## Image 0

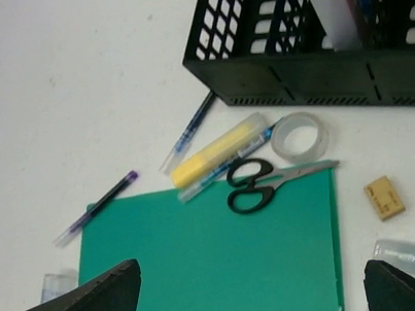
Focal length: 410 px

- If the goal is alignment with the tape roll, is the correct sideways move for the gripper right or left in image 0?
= right
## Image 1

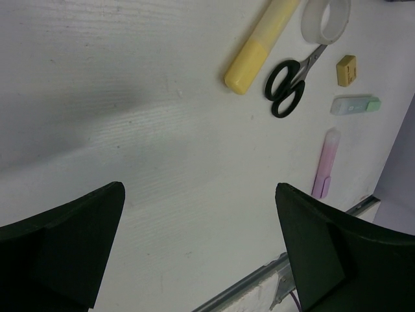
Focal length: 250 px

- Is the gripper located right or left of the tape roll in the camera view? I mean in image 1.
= left
